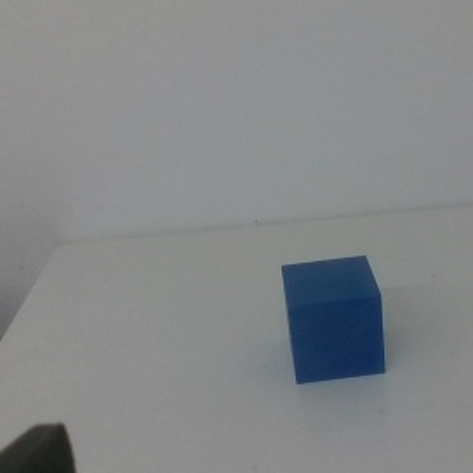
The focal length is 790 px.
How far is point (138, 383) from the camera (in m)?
0.46
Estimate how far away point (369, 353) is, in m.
0.44
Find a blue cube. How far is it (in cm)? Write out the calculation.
Position in the image: (333, 319)
Opposite edges: (328, 259), (342, 378)
Size in the image = sqrt((342 - 328)^2 + (378 - 259)^2) = 120 px
Physical size: about 6.8 cm
Distance from the camera = focal length * physical size / size in the image = 790 * 6.8 / 120 = 44.8 cm
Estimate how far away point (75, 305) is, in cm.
55.7
